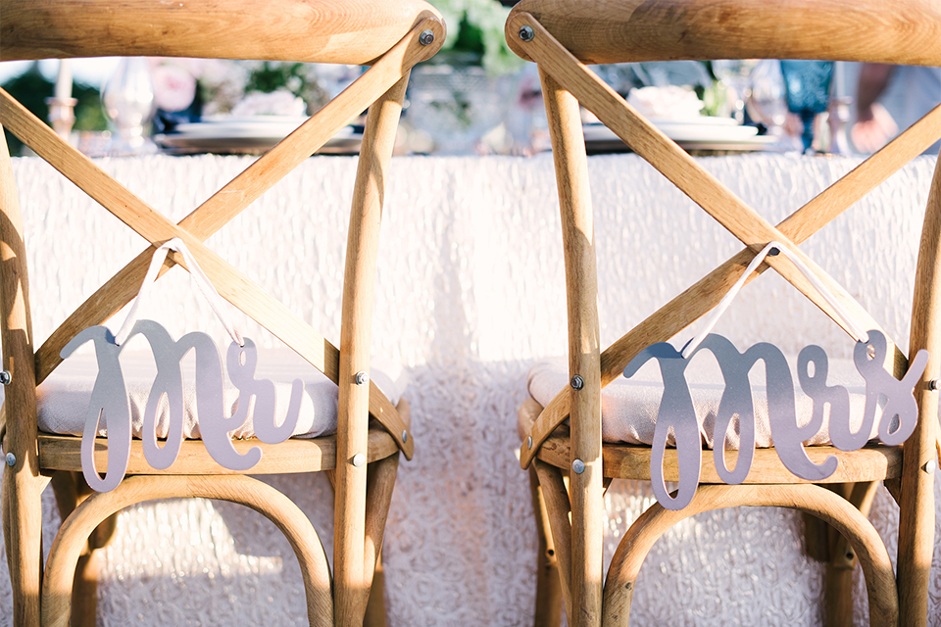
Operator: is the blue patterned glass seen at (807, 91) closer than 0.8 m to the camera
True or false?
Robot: false
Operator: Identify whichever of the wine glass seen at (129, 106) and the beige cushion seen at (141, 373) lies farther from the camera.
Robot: the wine glass
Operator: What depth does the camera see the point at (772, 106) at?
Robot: about 1.47 m
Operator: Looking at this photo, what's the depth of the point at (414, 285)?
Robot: about 1.26 m
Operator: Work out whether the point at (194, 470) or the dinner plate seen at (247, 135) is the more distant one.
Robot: the dinner plate seen at (247, 135)
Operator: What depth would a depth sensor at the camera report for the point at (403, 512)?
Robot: about 1.23 m
